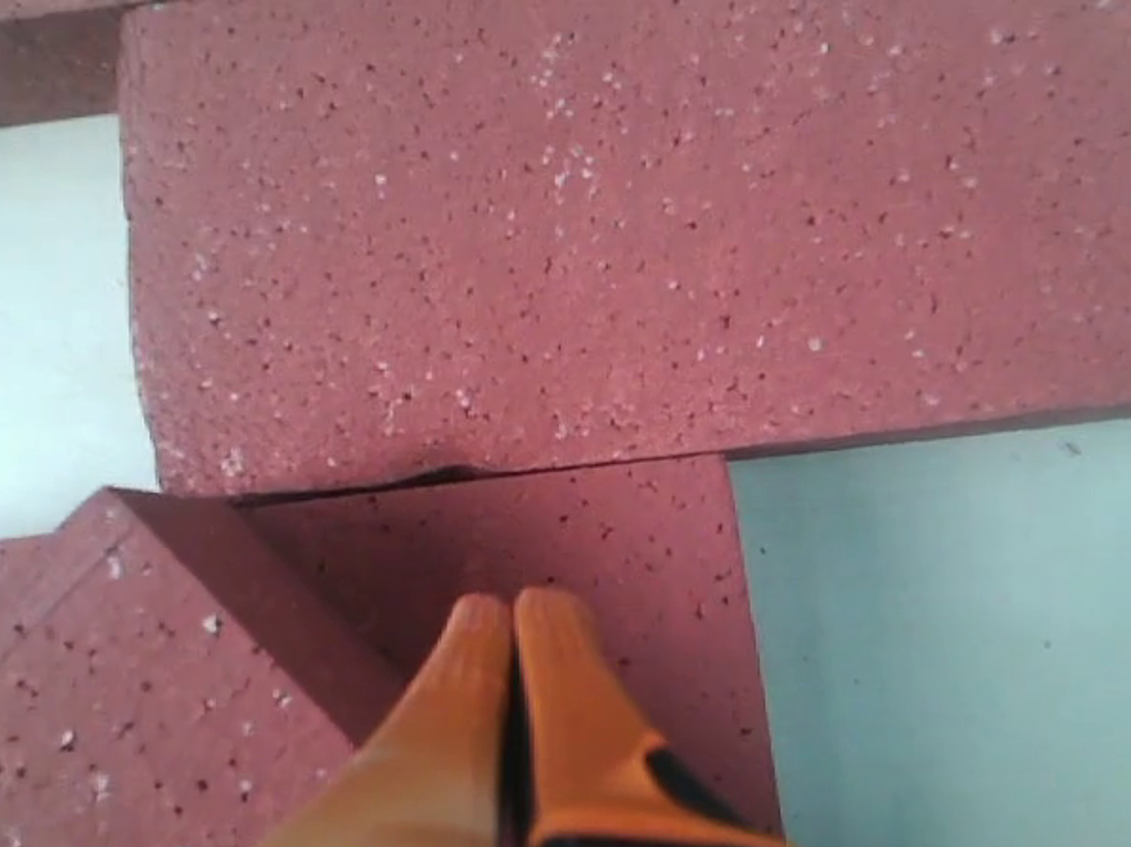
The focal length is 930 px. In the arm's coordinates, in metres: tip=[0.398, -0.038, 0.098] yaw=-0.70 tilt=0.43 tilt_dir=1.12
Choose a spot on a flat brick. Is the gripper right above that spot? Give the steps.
Flat brick: at (563, 540)
Spot straight below the gripper: (551, 591)
Error right in the picture ≈ 0.002 m
Error up in the picture ≈ 0.010 m
Picture right, in the arm's axes = (cos(yaw), sin(yaw)) = (cos(-0.70), sin(-0.70)) = (0.765, -0.644)
Picture up, in the arm's axes = (-sin(yaw), cos(yaw)) = (0.644, 0.765)
Move = error right × picture right + error up × picture up = 0.002 × (0.765, -0.644) + 0.010 × (0.644, 0.765) = (0.008, 0.006) m
Target = tip + move = (0.398, -0.038) + (0.008, 0.006) = (0.406, -0.032) m
Length of the move = √(0.008² + 0.006²) = 0.010 m
Lined up (within 0.02 m)? 0.010 < 0.02, so yes
